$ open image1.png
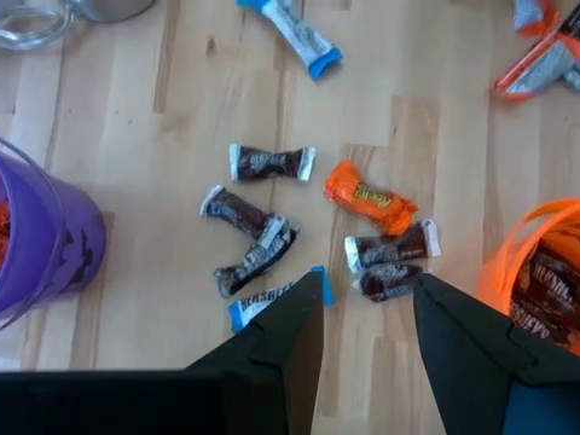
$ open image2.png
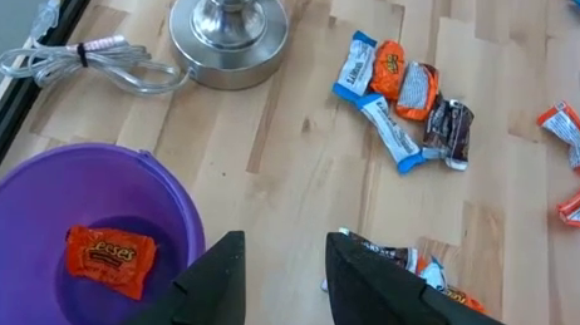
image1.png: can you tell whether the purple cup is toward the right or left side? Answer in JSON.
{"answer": "left"}
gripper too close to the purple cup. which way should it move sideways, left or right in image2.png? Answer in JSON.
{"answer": "right"}
